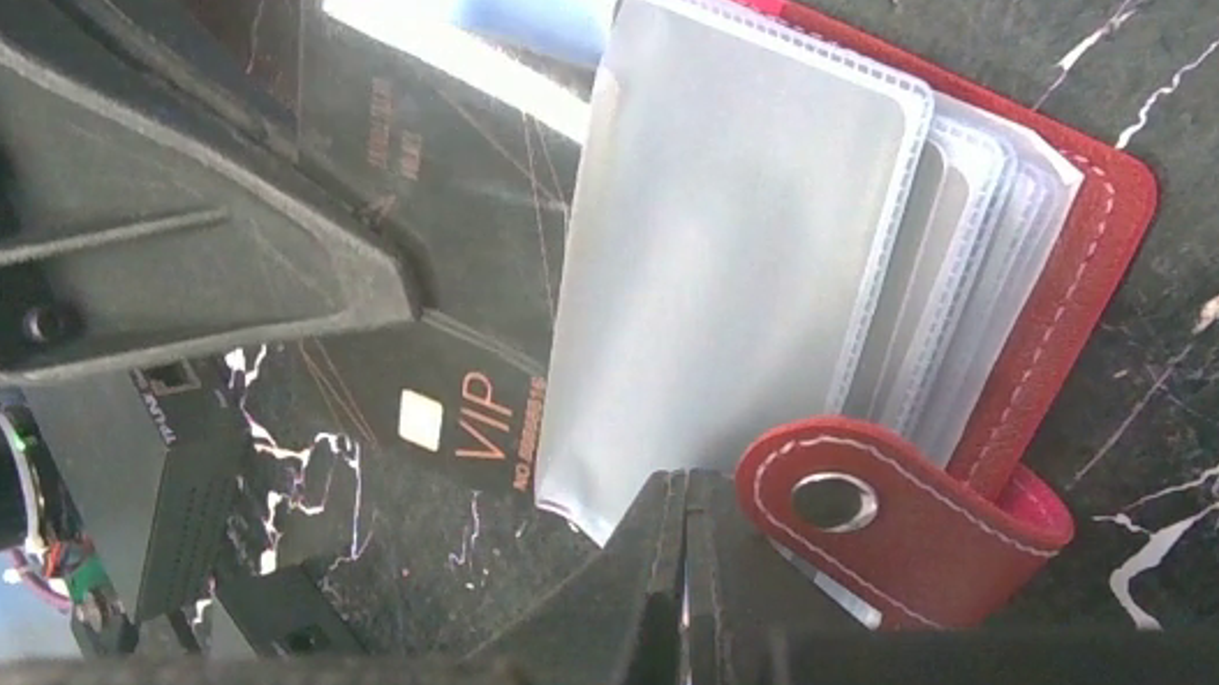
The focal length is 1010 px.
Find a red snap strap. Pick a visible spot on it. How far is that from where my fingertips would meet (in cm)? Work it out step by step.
Where the fingertips would meet: at (687, 488), depth ≈ 14.9 cm
Red snap strap: at (898, 514), depth ≈ 12.0 cm
Forward = object depth − fingertip depth = 12.0 − 14.9 = -2.9 cm
Right of the fingertips ≈ 2.6 cm
Down from the fingertips ≈ -0.1 cm
Total distance = √(forward² + right² + down²) = √((-2.9)² + 2.6² + (-0.1)²) = 3.9 cm
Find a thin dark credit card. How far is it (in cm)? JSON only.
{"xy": [436, 329], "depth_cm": 17.9}
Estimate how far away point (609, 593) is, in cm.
9.5
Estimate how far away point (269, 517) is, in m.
0.31
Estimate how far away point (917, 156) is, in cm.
11.5
